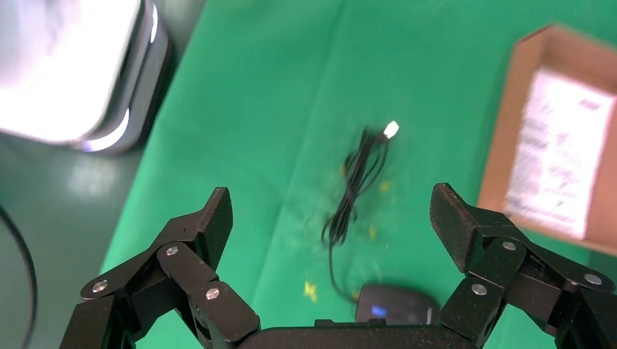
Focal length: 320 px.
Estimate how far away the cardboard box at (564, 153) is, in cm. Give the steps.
True size ≈ 25.9 cm
Edges: (546, 233), (591, 38)
Size in the image = √((591 − 546)² + (233 − 38)²) = 200 px
Depth = focal length × true size / size in the image = 320 × 25.9 / 200 = 41.4 cm
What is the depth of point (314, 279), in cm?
37.6
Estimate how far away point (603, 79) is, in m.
0.442
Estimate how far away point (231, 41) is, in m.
0.359
